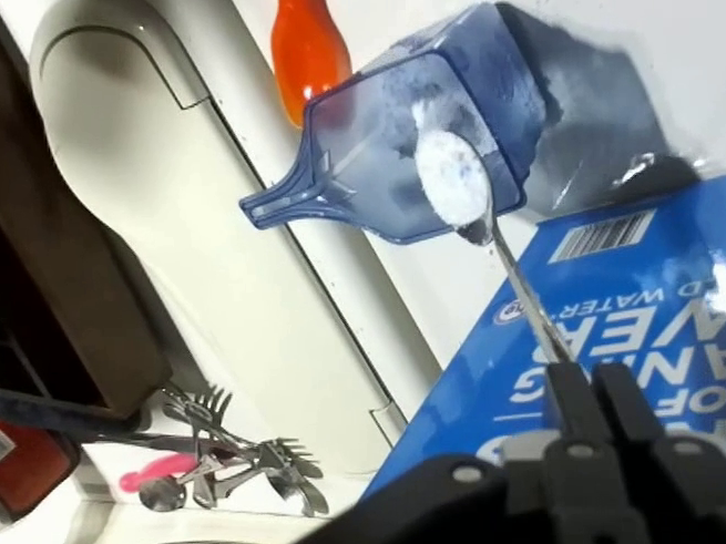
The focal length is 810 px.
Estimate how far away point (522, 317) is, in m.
0.29
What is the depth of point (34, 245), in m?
0.47
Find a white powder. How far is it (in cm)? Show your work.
Pixel: (453, 175)
Edge pixels: (416, 104), (474, 219)
Apparent size = sqrt((474 - 416)**2 + (219 - 104)**2) = 129 px
Actual size ~ 4.4 cm
Depth = focal length * actual size / apparent size = 810 * 4.4 / 129 = 27.6 cm
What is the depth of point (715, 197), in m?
0.30
